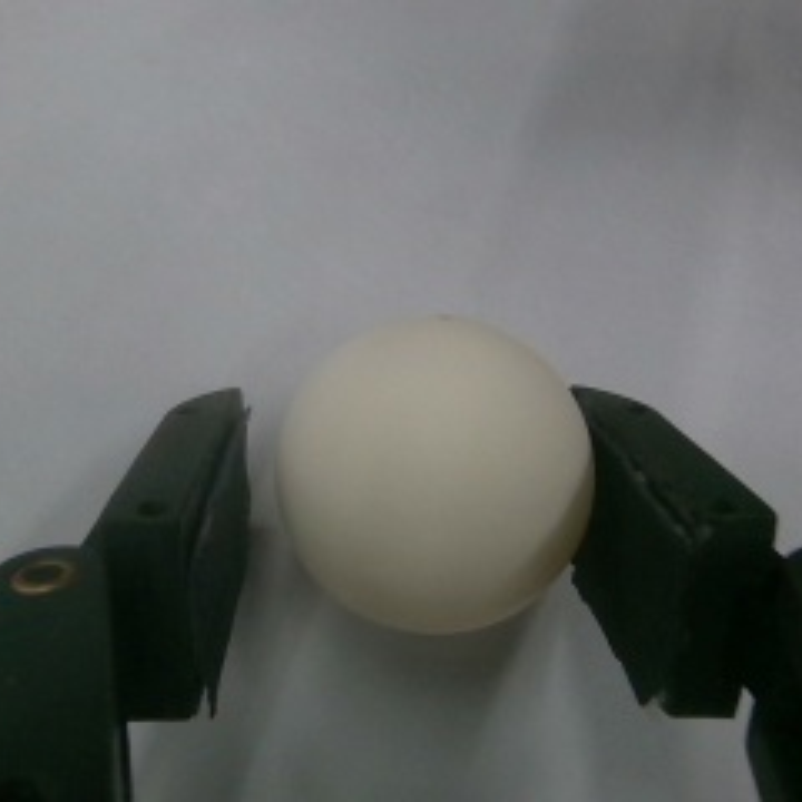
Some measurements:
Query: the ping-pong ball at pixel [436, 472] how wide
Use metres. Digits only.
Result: 0.034
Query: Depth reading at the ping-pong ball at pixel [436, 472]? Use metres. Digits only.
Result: 0.070
